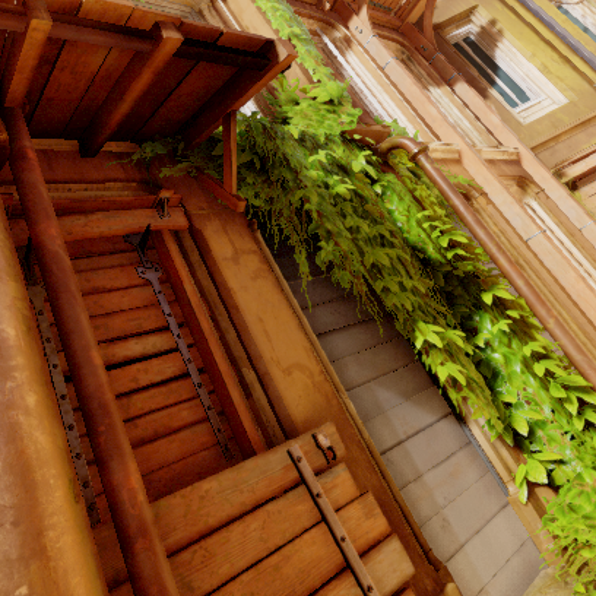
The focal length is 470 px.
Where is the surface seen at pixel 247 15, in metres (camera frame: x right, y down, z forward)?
(-0.74, -4.13, 6.39)

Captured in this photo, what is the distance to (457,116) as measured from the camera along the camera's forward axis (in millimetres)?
9526

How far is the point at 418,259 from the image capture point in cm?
518

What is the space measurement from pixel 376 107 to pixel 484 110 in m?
3.11

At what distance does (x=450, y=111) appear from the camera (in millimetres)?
9571

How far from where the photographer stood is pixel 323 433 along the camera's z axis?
341cm

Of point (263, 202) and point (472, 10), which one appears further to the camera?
point (472, 10)

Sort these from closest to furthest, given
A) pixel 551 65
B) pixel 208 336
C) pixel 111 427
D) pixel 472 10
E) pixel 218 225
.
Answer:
pixel 111 427 → pixel 208 336 → pixel 218 225 → pixel 551 65 → pixel 472 10

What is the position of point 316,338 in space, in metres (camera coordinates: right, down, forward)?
(0.14, 0.33, 4.18)

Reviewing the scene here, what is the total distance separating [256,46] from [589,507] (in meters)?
4.32

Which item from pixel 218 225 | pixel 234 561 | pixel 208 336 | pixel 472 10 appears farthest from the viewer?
pixel 472 10

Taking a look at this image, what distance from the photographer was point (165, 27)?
8.00 feet

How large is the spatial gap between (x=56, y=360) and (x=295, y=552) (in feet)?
6.10

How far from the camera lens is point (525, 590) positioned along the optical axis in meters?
4.14

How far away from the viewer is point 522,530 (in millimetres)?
4466

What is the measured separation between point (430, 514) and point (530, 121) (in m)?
8.73

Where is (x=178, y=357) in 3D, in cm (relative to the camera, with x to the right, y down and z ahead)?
(-88, 42, 338)

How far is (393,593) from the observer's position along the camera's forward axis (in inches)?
126

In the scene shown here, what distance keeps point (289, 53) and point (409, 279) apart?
8.23ft

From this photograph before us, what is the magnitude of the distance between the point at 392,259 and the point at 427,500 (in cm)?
210

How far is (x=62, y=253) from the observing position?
91.6 inches

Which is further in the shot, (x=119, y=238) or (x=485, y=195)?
(x=485, y=195)
